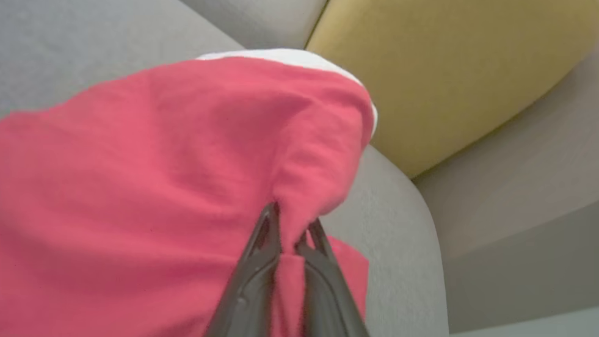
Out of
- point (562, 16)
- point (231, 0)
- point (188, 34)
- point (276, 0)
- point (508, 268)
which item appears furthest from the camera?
point (276, 0)

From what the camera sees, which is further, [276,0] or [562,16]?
[276,0]

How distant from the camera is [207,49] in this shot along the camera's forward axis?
13.63 inches

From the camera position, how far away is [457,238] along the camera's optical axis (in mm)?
464

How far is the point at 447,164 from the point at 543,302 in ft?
0.888

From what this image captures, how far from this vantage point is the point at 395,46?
1.442 ft

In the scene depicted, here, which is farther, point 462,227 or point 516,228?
point 462,227

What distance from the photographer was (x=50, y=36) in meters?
0.224

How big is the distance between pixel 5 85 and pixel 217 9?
38.8 centimetres

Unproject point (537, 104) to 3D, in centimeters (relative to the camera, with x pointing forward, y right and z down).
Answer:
(48.1, 36.8, -9.9)

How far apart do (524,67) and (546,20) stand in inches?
2.34

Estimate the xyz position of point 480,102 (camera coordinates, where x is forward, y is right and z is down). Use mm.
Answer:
(467, 270, -99)

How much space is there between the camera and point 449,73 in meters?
0.447

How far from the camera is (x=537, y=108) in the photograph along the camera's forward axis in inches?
18.80

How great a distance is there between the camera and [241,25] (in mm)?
523

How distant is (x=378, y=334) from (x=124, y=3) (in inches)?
15.83

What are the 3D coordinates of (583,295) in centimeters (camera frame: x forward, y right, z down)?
(45.3, 43.6, 19.4)

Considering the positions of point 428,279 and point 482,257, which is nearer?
point 428,279

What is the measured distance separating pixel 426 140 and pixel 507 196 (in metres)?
0.150

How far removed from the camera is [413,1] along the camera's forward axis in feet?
1.331

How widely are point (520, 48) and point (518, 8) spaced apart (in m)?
0.052

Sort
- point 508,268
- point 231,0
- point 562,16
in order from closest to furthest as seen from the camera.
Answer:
point 562,16 → point 508,268 → point 231,0

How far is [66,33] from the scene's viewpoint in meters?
0.235
